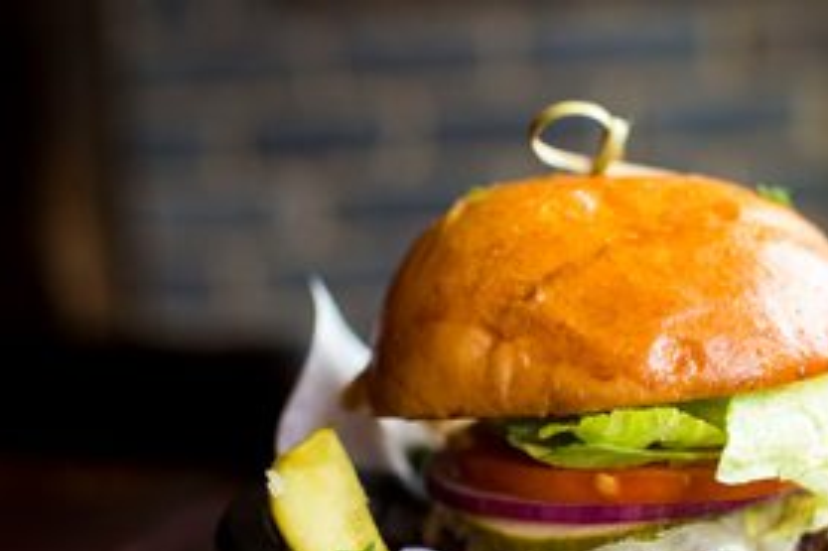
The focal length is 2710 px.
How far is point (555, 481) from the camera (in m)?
0.57
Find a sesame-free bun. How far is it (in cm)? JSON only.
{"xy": [609, 299], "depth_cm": 55.5}
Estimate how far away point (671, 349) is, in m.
0.55
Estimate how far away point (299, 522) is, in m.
0.52
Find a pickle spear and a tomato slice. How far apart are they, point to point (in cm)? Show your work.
Pickle spear: at (326, 510), depth ≈ 52.2 cm
Tomato slice: at (594, 483), depth ≈ 57.0 cm
Difference in the image plane ≈ 5.1 cm
Depth difference = 57.0 - 52.2 = 4.8 cm
Total distance = √(difference in the image plane² + depth difference²) = √(5.1² + 4.8²) = 7.0 cm
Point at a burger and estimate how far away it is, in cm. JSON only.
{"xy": [638, 400], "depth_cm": 54.9}
